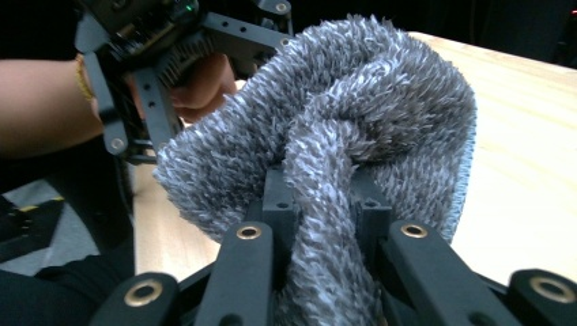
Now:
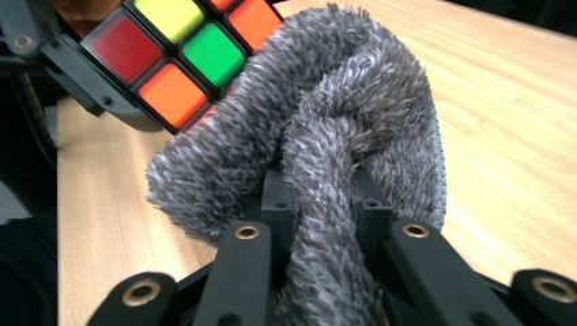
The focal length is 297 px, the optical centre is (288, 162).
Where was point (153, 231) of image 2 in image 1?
hidden
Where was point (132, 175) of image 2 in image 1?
hidden
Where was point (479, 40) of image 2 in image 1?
[528, 86]
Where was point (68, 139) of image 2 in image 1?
[142, 185]
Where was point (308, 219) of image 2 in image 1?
moved
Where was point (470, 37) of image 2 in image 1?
[517, 84]
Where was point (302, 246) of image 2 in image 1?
moved
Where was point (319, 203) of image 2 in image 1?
moved
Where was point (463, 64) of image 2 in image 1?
[512, 112]
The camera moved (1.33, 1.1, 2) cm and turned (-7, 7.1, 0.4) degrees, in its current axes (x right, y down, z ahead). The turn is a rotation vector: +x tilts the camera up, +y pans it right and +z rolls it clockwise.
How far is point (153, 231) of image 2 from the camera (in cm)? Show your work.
Match in image 1: hidden, so can't triangulate
Depth by eye ≈ 21.2 cm
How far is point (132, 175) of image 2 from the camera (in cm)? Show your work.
Match in image 1: hidden, so can't triangulate
Depth by eye ≈ 25.2 cm
